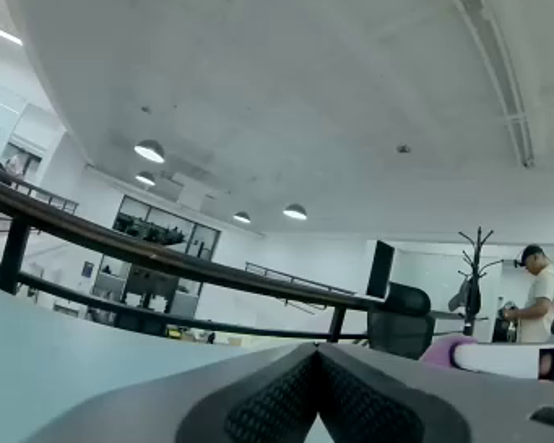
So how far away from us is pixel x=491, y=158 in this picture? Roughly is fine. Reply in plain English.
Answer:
Roughly 3.1 m from the viewpoint.
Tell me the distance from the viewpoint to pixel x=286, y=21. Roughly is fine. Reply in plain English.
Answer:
Approximately 2.4 m.
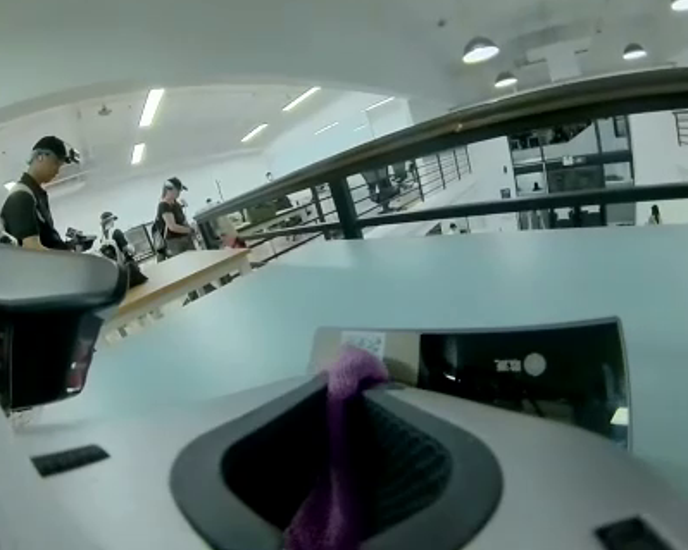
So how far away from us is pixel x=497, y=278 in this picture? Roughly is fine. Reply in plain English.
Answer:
Roughly 0.4 m from the viewpoint.
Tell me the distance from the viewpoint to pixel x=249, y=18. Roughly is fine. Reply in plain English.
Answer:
Approximately 1.7 m.
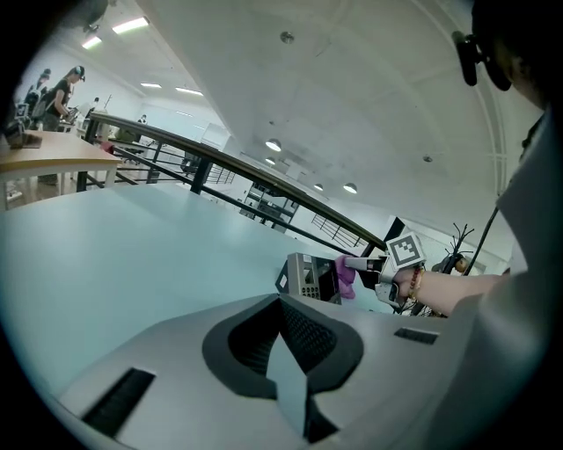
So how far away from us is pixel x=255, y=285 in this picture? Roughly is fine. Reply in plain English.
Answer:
Roughly 0.3 m from the viewpoint.
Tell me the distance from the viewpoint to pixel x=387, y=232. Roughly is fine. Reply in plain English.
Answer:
Approximately 4.2 m.
